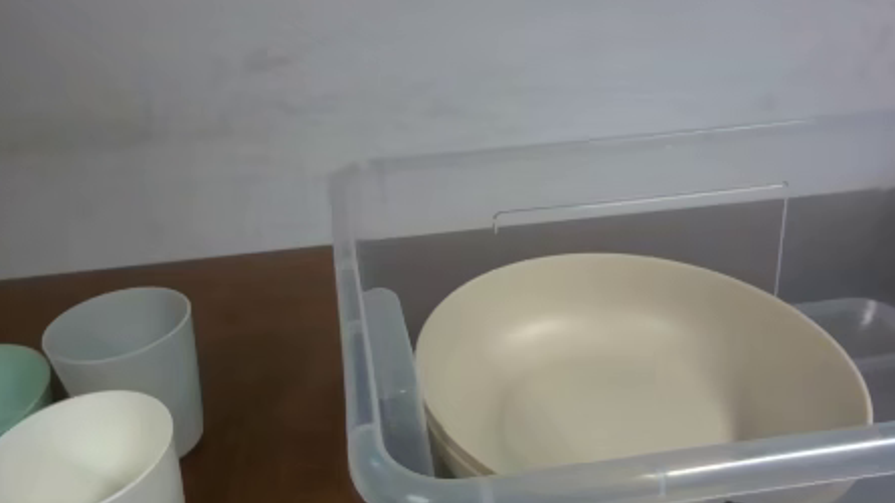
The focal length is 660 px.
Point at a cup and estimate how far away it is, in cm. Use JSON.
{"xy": [139, 328], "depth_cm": 37.5}
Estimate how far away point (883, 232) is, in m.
0.432
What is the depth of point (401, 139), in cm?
58.0
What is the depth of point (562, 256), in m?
0.391
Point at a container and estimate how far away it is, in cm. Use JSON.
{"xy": [805, 206], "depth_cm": 41.9}
